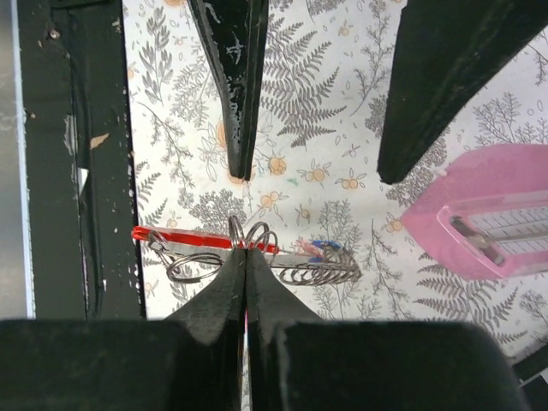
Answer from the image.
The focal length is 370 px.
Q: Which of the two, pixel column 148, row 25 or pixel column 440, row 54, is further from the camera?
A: pixel column 148, row 25
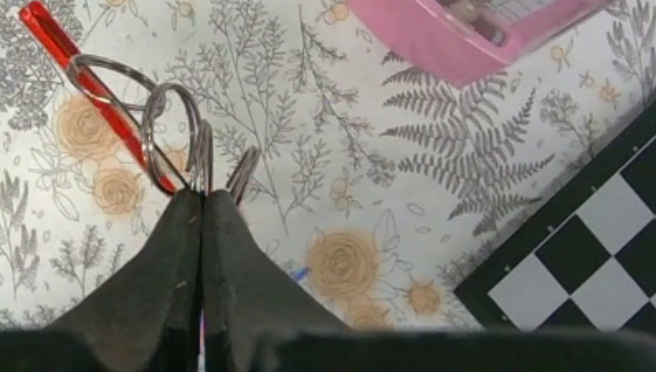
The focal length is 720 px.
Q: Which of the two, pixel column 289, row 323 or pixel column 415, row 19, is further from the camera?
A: pixel column 415, row 19
